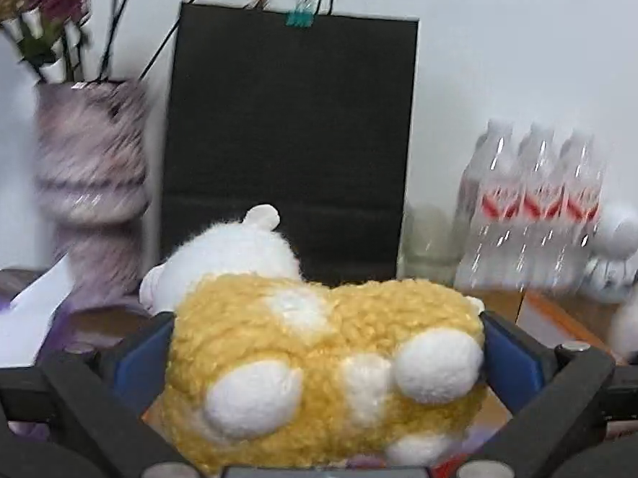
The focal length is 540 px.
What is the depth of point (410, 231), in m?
0.672
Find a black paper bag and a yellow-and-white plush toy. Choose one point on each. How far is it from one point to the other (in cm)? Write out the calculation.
Black paper bag: at (291, 118), depth ≈ 55.3 cm
Yellow-and-white plush toy: at (403, 365), depth ≈ 12.6 cm
Offset across the image ≈ 12.8 cm
Depth offset = 55.3 - 12.6 = 42.7 cm
Total distance = √(offset across the image² + depth offset²) = √(12.8² + 42.7²) = 44.6 cm
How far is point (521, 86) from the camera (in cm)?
68.6
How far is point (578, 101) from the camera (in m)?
0.698
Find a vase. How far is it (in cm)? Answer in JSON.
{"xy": [90, 125], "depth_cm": 51.2}
